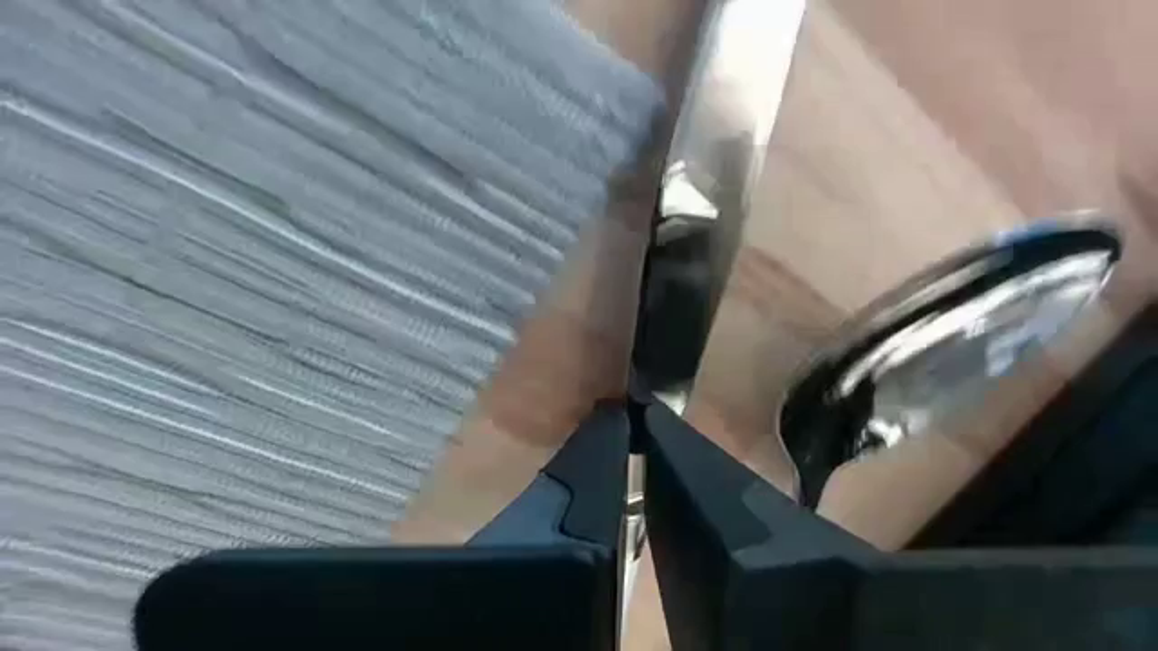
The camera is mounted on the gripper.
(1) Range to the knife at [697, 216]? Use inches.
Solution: Approximately 3.9 inches
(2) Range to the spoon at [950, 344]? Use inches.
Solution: Approximately 4.7 inches
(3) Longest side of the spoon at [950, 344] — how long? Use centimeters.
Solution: Approximately 8.3 centimeters
